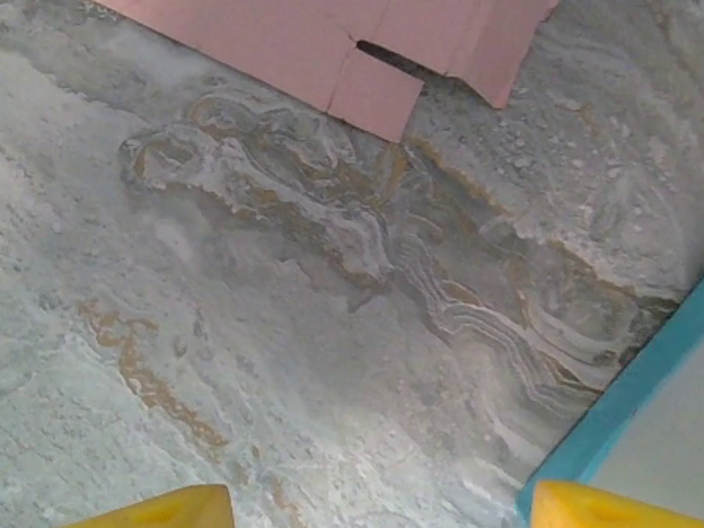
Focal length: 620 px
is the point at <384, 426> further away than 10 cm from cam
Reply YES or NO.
YES.
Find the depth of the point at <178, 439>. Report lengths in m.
~0.223 m.
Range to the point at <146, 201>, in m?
~0.221 m.
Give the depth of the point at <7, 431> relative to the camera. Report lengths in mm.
~216 mm.
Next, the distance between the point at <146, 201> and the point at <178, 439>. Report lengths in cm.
~8.6 cm.
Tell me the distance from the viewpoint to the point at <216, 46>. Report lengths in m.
~0.220 m.
